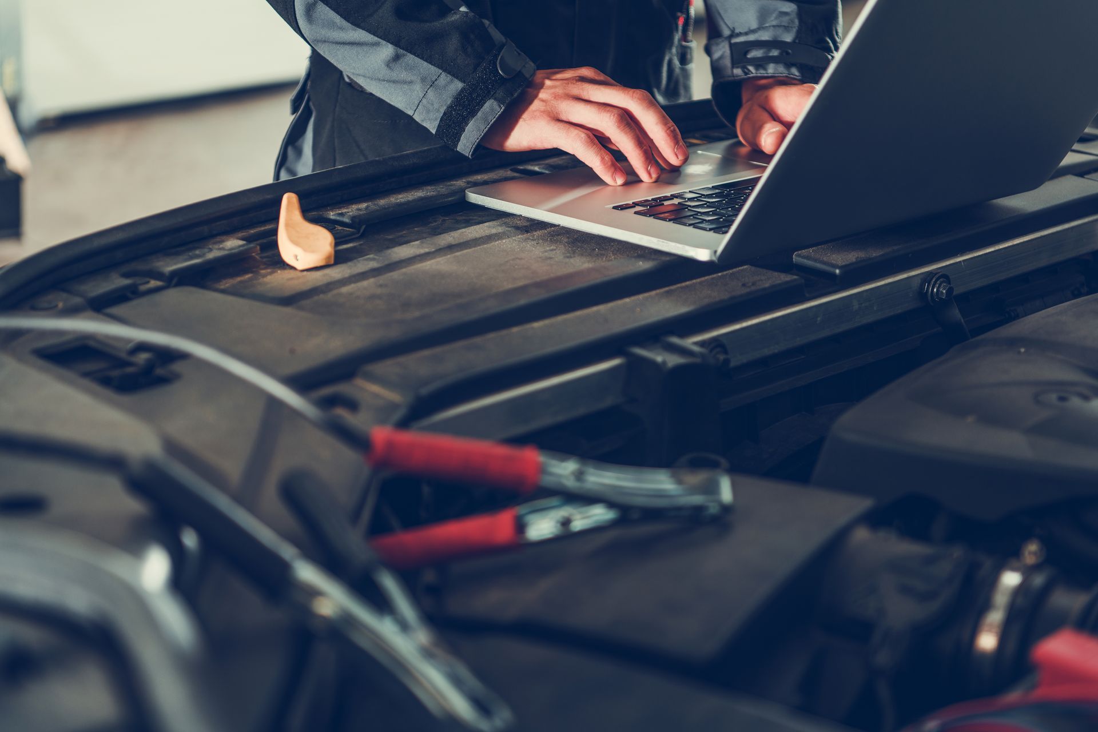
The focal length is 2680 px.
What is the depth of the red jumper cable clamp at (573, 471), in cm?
155.4
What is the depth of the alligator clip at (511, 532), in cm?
155.1
